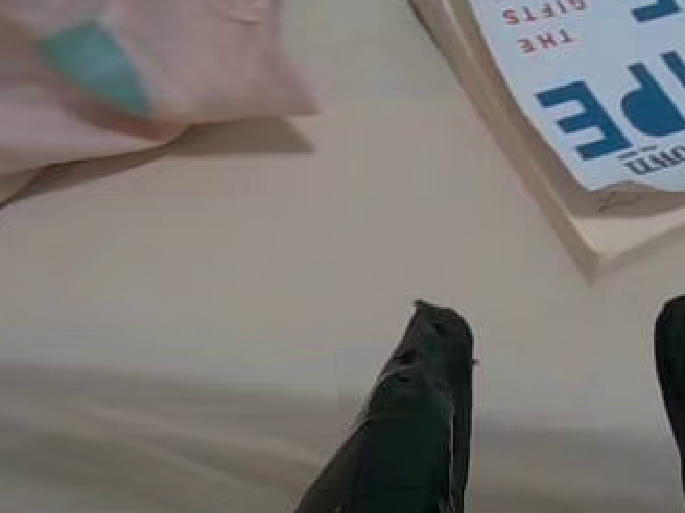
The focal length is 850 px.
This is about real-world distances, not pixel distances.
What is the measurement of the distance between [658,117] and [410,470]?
304mm

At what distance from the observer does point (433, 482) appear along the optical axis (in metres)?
0.070

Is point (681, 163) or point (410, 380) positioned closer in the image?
point (410, 380)

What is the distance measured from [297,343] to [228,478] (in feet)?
0.265

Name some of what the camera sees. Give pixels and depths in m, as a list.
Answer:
- book (642, 40): 0.359 m

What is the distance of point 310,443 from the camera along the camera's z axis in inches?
13.74

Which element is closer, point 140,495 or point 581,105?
point 581,105

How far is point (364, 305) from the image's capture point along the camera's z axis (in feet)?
1.134

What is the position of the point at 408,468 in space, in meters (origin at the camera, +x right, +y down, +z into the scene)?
(0.006, 0.018, 0.071)

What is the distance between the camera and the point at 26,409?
375 mm

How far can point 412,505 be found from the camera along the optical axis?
0.068m

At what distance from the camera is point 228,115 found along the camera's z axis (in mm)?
352

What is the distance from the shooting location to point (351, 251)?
1.170 feet

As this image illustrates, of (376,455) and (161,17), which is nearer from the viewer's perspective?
(376,455)

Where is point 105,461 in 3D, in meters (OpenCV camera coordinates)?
(-0.102, 0.090, 0.394)

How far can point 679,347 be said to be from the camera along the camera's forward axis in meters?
0.094

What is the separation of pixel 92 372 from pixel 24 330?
0.034m

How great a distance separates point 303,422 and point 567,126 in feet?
0.519
